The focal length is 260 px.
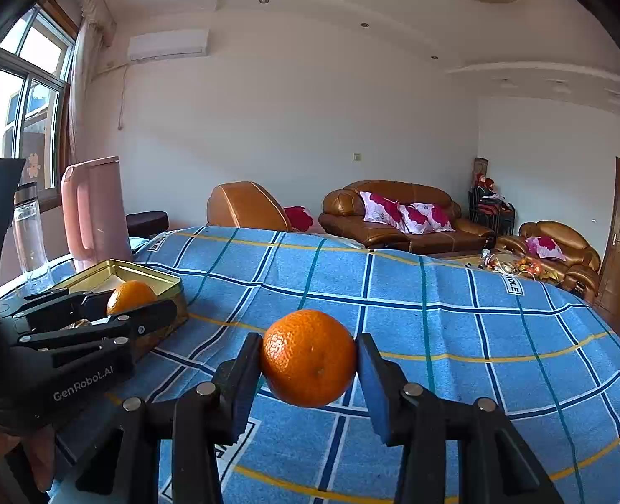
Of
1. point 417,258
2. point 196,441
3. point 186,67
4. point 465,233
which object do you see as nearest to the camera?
point 196,441

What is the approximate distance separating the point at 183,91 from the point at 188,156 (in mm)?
682

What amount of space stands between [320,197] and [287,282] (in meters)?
2.519

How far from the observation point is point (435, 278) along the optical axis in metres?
0.321

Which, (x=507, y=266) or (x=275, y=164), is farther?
(x=275, y=164)

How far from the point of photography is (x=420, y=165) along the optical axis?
10.344 ft

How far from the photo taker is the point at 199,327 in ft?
0.909

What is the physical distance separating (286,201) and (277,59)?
157.6 cm

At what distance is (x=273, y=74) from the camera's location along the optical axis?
2155 mm

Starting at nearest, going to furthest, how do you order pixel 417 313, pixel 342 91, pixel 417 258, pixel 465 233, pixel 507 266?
pixel 417 313 < pixel 417 258 < pixel 507 266 < pixel 342 91 < pixel 465 233

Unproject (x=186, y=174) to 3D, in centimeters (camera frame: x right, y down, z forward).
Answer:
(-117.3, -76.7, 218.3)

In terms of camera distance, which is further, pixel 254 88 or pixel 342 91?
pixel 342 91

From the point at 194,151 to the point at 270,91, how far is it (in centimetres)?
96.5

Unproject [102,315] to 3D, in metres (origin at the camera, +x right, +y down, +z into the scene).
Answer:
(-0.146, 0.041, 0.133)

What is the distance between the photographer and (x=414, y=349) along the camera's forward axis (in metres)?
0.248

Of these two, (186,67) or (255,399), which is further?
(186,67)

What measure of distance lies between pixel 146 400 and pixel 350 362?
188mm

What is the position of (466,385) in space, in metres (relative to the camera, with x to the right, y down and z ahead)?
(0.154, 0.127, 0.192)

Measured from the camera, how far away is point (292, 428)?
0.159 m

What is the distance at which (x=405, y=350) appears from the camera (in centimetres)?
24.8

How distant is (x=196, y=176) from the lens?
223.3 centimetres

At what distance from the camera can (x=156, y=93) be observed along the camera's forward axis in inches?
70.14

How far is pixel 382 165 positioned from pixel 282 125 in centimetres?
131.1
